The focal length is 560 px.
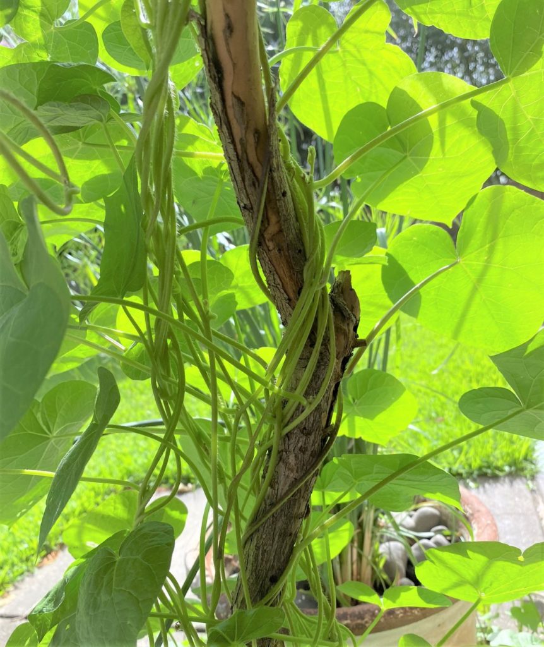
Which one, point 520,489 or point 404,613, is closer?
point 404,613

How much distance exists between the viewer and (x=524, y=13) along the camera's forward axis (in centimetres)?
21

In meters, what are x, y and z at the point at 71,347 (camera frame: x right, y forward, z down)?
(-0.10, 0.28, 0.01)

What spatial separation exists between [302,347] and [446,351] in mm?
1246

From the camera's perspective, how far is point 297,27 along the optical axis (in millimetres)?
266

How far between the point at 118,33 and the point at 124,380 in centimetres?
105

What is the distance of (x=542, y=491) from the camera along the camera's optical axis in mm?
1012

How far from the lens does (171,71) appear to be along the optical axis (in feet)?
0.96

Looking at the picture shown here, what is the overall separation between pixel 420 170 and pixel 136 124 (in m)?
0.22

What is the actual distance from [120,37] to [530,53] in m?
0.18

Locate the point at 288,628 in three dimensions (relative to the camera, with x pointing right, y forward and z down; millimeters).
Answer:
(8, 285, 155)

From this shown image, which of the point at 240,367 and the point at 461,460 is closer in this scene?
the point at 240,367

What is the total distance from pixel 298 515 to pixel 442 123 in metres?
0.18

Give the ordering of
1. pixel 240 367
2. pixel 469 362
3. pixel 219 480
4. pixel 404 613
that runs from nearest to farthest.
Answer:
pixel 240 367 < pixel 219 480 < pixel 404 613 < pixel 469 362

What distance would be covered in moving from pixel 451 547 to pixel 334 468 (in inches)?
2.7

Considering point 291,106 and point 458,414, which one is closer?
point 291,106

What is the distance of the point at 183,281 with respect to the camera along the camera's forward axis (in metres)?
0.26

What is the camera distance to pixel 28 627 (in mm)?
262

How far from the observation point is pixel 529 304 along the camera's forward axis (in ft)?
0.82

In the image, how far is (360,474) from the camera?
0.28 metres

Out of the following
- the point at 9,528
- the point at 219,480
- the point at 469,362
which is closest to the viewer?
the point at 219,480

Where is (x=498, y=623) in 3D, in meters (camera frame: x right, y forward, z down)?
(0.30, 0.74, 0.40)

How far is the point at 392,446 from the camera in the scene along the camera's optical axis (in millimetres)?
831
